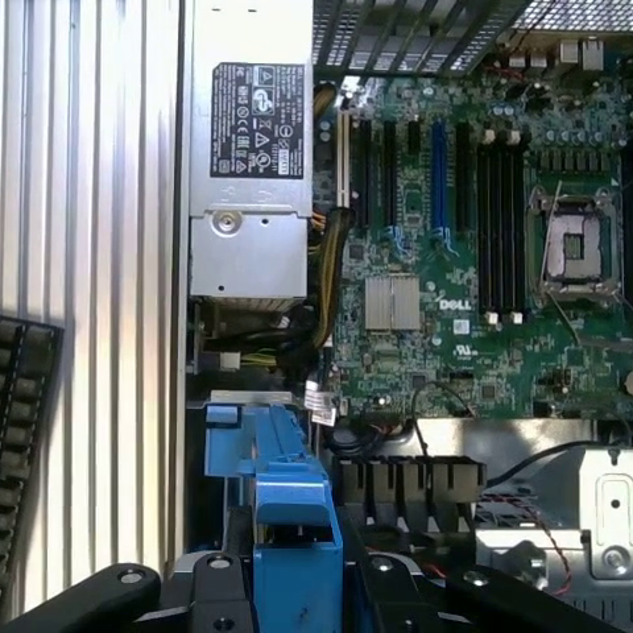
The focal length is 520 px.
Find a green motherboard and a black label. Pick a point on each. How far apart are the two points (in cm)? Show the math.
Green motherboard: pixel (489, 183), depth ≈ 42.5 cm
Black label: pixel (257, 98), depth ≈ 27.9 cm
Offset across the image ≈ 19.4 cm
Depth offset = 42.5 - 27.9 = 14.6 cm
Distance = √(offset across the image² + depth offset²) = √(19.4² + 14.6²) = 24.3 cm
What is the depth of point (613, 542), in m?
0.337
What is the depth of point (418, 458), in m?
0.367
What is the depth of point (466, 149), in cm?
42.4
